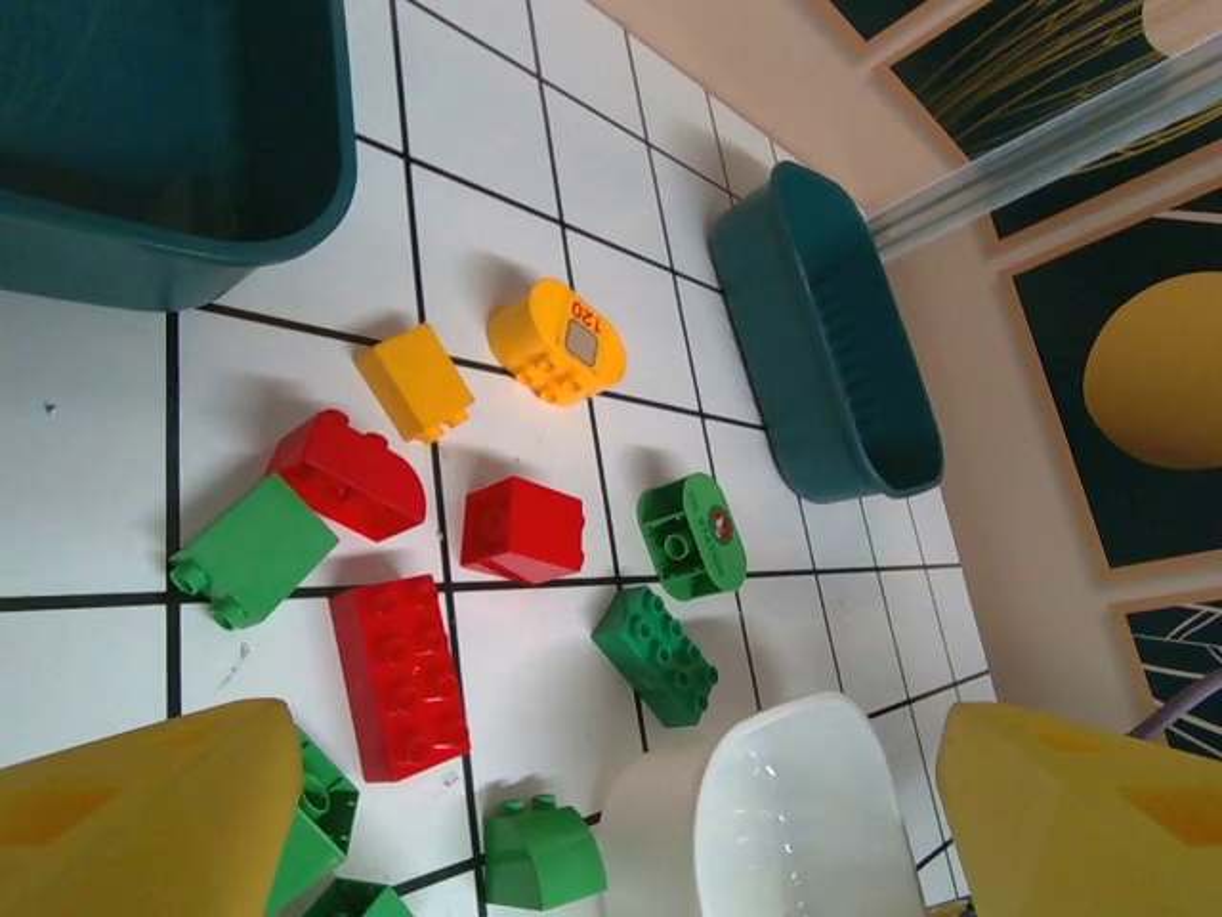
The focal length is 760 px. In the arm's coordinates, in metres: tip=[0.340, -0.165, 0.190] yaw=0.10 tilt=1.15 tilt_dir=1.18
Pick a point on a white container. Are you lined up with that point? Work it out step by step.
White container: pixel (802, 822)
Going straight down, the gripper lands at: (135, 797)
Offset right in the picture ≈ 0.307 m
Offset up in the picture ≈ 0.001 m
Picture right, in the arm's axes = (cos(yaw), sin(yaw)) = (cos(0.10), sin(0.10)) = (0.995, 0.100)
Picture up, in the arm's axes = (-sin(yaw), cos(yaw)) = (-0.100, 0.995)
Move = offset right × picture right + offset up × picture up = 0.307 × (0.995, 0.100) + 0.001 × (-0.100, 0.995) = (0.305, 0.032) m
Target = tip + move = (0.340, -0.165) + (0.305, 0.032) = (0.645, -0.133) m
Length of the move = √(0.305² + 0.032²) = 0.307 m
Lined up (within 0.02 m)? 0.307 ≥ 0.02, so no
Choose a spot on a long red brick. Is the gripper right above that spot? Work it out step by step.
Long red brick: pixel (400, 675)
Going straight down, the gripper lands at: (135, 797)
Offset right in the picture ≈ 0.064 m
Offset up in the picture ≈ 0.040 m
Picture right, in the arm's axes = (cos(yaw), sin(yaw)) = (cos(0.10), sin(0.10)) = (0.995, 0.100)
Picture up, in the arm's axes = (-sin(yaw), cos(yaw)) = (-0.100, 0.995)
Move = offset right × picture right + offset up × picture up = 0.064 × (0.995, 0.100) + 0.040 × (-0.100, 0.995) = (0.060, 0.046) m
Target = tip + move = (0.340, -0.165) + (0.060, 0.046) = (0.400, -0.119) m
Length of the move = √(0.060² + 0.046²) = 0.076 m
Lined up (within 0.02 m)? 0.076 ≥ 0.02, so no
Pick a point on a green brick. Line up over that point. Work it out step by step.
Green brick: pixel (653, 652)
Going straight down, the gripper lands at: (135, 797)
Offset right in the picture ≈ 0.189 m
Offset up in the picture ≈ 0.068 m
Picture right, in the arm's axes = (cos(yaw), sin(yaw)) = (cos(0.10), sin(0.10)) = (0.995, 0.100)
Picture up, in the arm's axes = (-sin(yaw), cos(yaw)) = (-0.100, 0.995)
Move = offset right × picture right + offset up × picture up = 0.189 × (0.995, 0.100) + 0.068 × (-0.100, 0.995) = (0.181, 0.087) m
Target = tip + move = (0.340, -0.165) + (0.181, 0.087) = (0.521, -0.078) m
Length of the move = √(0.181² + 0.087²) = 0.201 m
Lined up before the move (within 0.02 m)? 0.201 ≥ 0.02, so no
